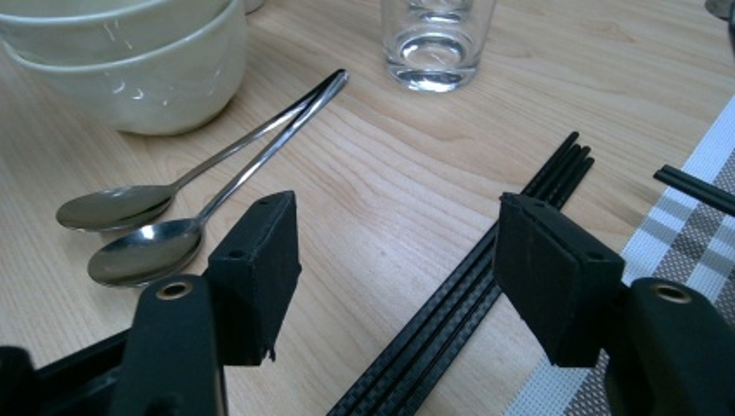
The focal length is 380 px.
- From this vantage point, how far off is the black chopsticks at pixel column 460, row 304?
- 157 millimetres
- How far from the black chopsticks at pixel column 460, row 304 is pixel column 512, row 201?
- 79 millimetres
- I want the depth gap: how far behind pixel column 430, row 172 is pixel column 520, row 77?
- 45 millimetres
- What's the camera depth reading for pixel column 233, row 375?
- 147 millimetres
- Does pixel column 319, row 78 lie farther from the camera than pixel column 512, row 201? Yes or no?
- Yes
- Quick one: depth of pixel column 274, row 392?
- 142 millimetres
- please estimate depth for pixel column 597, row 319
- 68 millimetres
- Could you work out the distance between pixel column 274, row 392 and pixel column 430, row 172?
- 128 millimetres
